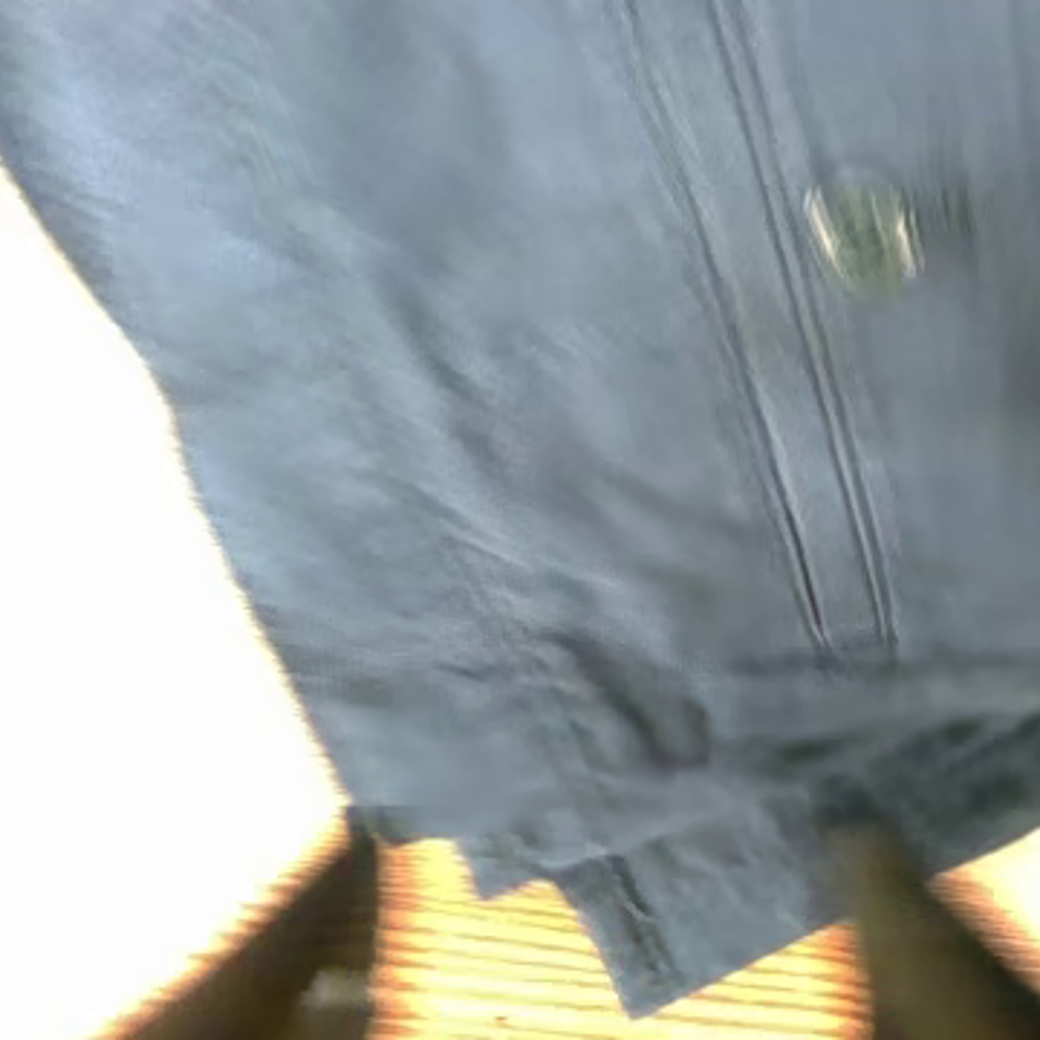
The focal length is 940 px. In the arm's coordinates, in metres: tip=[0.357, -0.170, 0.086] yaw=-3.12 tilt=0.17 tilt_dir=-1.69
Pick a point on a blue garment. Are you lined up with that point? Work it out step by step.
Blue garment: at (703, 524)
Where the gripper would land: (609, 549)
Gap right in the image ≈ 0.019 m
Gap up in the image ≈ 0.006 m
Image right, in the arm's axes = (cos(yaw), sin(yaw)) = (cos(-3.12), sin(-3.12)) = (-1.000, -0.022)
Image up, in the arm's axes = (-sin(yaw), cos(yaw)) = (0.022, -1.000)
Move = gap right * image right + gap up * image up = 0.019 * (-1.000, -0.022) + 0.006 * (0.022, -1.000) = (-0.019, -0.006) m
Target = tip + move = (0.357, -0.170) + (-0.019, -0.006) = (0.338, -0.176) m
Length of the move = sqrt((-0.019)^2 + (-0.006)^2) = 0.01992 m
Lined up (within 0.02 m)? 0.01992 < 0.02, so yes
